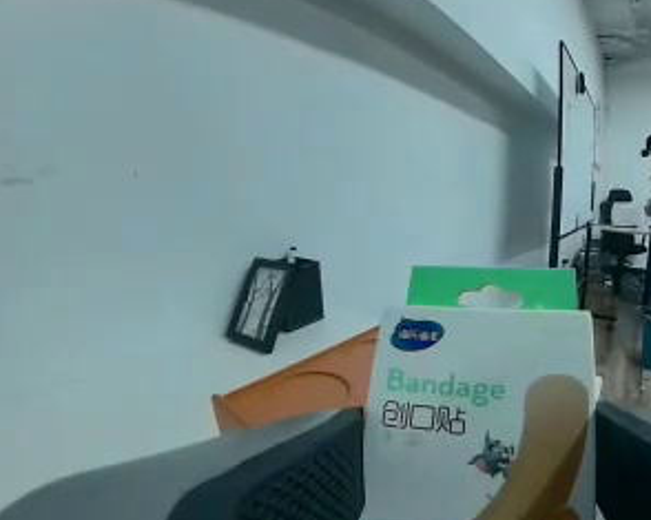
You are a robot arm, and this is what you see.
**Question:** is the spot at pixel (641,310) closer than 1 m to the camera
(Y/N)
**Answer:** N

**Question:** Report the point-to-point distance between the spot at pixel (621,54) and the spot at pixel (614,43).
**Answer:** 0.43 m

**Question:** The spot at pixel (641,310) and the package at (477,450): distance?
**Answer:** 3.94 m

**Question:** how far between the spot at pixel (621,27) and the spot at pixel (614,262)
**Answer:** 3.28 m

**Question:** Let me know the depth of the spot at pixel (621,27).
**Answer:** 2.60 m

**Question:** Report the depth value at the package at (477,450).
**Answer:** 0.08 m

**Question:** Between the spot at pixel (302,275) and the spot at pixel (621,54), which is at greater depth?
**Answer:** the spot at pixel (621,54)

